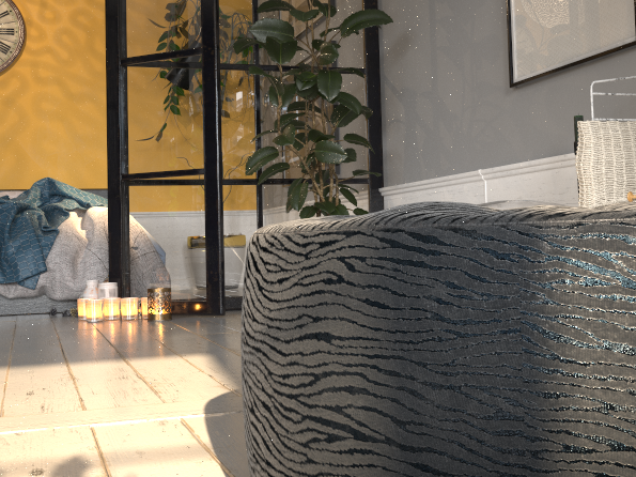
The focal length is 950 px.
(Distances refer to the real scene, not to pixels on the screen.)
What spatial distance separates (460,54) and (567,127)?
3.05ft

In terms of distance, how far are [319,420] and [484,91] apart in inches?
122

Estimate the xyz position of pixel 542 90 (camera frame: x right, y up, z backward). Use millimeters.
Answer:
(816, 538, -3378)

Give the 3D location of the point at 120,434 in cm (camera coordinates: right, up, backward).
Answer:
(-34, -33, -166)

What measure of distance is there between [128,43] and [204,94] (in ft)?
1.74

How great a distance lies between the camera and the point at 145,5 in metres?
4.47

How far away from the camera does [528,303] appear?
789mm

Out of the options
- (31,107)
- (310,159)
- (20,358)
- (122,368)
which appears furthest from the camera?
(31,107)

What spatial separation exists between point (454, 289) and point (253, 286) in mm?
281

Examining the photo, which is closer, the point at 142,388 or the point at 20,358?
the point at 142,388

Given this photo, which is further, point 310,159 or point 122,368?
point 310,159

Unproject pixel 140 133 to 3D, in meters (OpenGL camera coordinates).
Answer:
(-0.84, 0.50, -4.49)

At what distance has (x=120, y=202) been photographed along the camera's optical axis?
4.53m

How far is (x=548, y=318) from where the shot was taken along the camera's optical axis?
78 cm

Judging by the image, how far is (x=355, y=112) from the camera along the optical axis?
458cm

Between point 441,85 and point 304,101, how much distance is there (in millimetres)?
894

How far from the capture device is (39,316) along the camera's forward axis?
15.8ft

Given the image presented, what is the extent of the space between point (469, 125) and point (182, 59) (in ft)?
4.53

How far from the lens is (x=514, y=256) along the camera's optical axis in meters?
0.80

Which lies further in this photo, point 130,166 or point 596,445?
point 130,166

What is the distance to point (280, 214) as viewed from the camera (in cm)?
480

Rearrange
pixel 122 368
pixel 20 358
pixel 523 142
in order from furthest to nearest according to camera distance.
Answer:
pixel 523 142, pixel 20 358, pixel 122 368

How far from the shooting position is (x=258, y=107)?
477 centimetres
